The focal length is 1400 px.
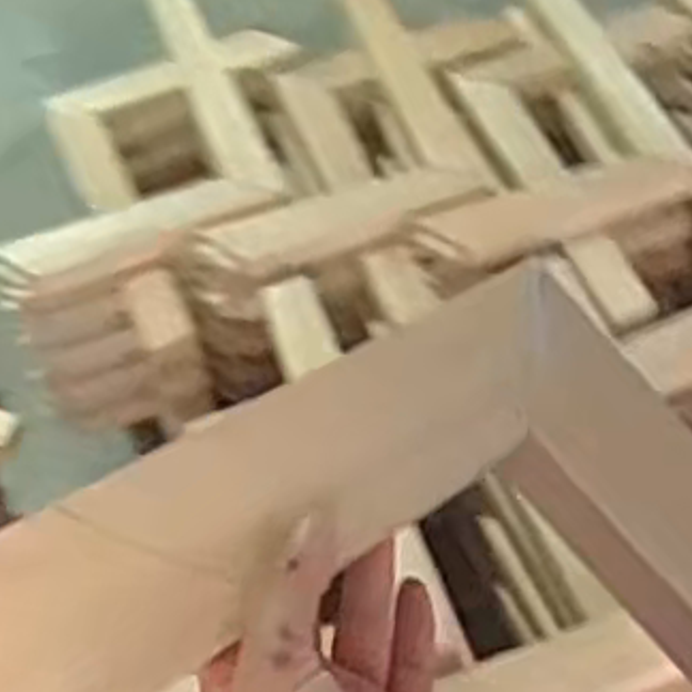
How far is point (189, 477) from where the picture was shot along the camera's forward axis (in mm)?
413

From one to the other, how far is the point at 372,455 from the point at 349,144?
1160 millimetres

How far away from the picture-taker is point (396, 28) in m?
1.557

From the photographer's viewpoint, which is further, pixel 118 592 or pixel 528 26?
pixel 528 26

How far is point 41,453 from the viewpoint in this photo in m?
1.551

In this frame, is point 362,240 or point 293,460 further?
point 362,240

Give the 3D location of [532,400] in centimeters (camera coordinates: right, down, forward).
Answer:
(6.4, 1.9, 47.7)

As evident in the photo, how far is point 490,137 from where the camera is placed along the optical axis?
4.772 ft

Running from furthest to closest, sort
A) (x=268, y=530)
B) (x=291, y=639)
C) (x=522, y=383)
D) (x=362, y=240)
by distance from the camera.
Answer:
(x=362, y=240), (x=522, y=383), (x=268, y=530), (x=291, y=639)

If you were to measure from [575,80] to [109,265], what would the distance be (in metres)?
0.544

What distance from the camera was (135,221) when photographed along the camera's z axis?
1.380m

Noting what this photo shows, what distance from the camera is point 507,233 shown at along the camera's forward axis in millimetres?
1432

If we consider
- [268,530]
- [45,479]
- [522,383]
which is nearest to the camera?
[268,530]

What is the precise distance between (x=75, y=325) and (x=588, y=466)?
1.026m

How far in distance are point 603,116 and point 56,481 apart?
0.722 meters

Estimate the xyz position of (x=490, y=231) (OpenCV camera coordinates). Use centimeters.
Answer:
(14.7, -11.5, 142.3)

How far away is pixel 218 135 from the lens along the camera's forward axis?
1593 mm

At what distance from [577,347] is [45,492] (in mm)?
1176

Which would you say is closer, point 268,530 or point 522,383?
point 268,530

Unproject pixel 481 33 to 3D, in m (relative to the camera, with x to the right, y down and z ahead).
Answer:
(0.158, -0.362, 1.639)

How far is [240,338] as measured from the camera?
4.737ft

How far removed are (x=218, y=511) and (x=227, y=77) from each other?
4.110ft

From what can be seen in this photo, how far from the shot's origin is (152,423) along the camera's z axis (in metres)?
1.540
